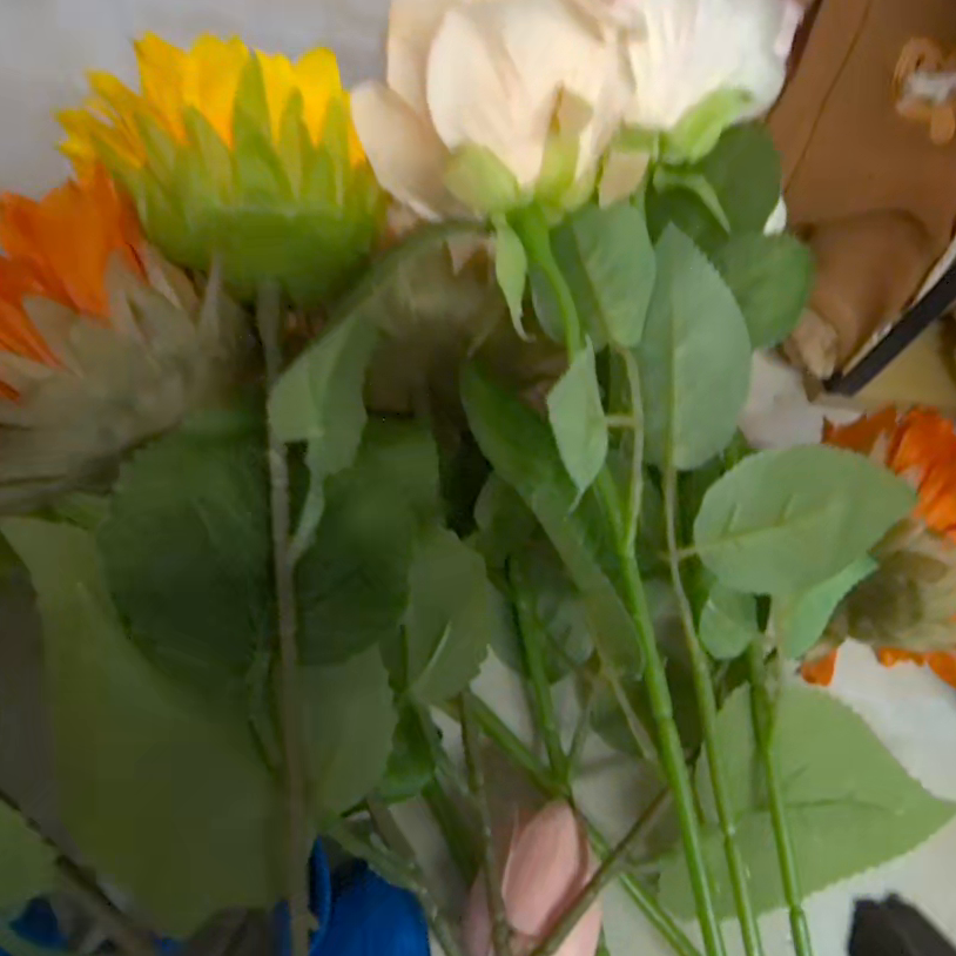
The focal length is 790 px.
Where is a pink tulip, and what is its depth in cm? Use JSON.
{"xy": [537, 894], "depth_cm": 19.9}
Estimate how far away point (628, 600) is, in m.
0.193
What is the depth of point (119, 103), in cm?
18.4
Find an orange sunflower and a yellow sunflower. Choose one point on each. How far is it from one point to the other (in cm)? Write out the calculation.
Orange sunflower: pixel (29, 328), depth ≈ 16.8 cm
Yellow sunflower: pixel (236, 143), depth ≈ 18.5 cm
Gap in the image plane ≈ 5.7 cm
Depth gap = 18.5 − 16.8 = 1.7 cm
Distance = √(gap in the image plane² + depth gap²) = √(5.7² + 1.7²) = 5.9 cm
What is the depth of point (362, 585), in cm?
20.1
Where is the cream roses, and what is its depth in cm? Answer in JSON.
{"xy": [580, 46], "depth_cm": 18.9}
